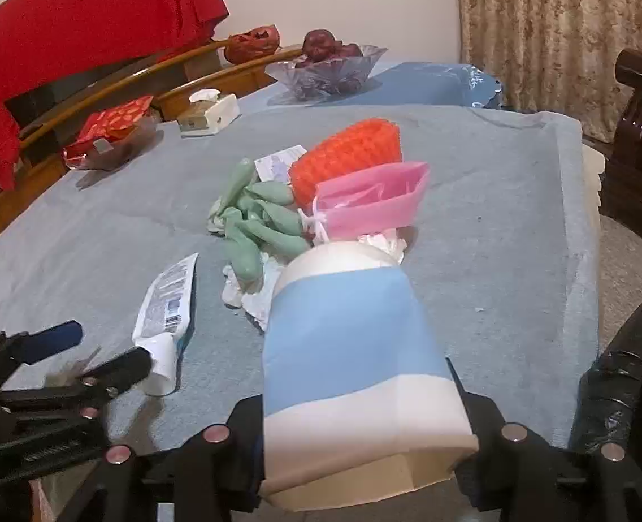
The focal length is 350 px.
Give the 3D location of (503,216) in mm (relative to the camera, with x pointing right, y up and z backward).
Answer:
(143, 37, -247)

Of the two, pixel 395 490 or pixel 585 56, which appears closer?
pixel 395 490

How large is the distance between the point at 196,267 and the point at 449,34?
2.534m

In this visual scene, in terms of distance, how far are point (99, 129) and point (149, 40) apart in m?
0.755

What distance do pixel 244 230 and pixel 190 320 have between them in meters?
0.076

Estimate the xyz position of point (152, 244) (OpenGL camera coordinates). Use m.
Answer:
(-0.179, 0.019, -0.338)

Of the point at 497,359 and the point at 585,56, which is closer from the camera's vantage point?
the point at 497,359

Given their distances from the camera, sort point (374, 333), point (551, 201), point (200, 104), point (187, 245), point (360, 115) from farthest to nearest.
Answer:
1. point (200, 104)
2. point (360, 115)
3. point (187, 245)
4. point (551, 201)
5. point (374, 333)

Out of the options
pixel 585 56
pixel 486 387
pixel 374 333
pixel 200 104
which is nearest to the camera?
pixel 374 333

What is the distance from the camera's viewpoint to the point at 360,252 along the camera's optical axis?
11.3 centimetres

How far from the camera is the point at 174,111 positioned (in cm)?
120.3

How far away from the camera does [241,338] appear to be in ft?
0.694

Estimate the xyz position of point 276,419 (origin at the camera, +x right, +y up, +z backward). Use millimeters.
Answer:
(-11, -37, -76)

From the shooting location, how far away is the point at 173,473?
0.221ft

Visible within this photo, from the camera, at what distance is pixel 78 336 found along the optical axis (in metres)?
0.205

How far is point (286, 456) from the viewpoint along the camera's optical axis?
0.224ft

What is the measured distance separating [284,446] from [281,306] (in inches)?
1.77

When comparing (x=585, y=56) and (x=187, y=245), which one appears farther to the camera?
(x=585, y=56)

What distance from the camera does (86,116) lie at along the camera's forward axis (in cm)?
107.4

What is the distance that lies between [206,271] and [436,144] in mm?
278

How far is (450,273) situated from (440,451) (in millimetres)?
165

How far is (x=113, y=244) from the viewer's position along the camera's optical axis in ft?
1.209

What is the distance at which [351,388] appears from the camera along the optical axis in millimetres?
75
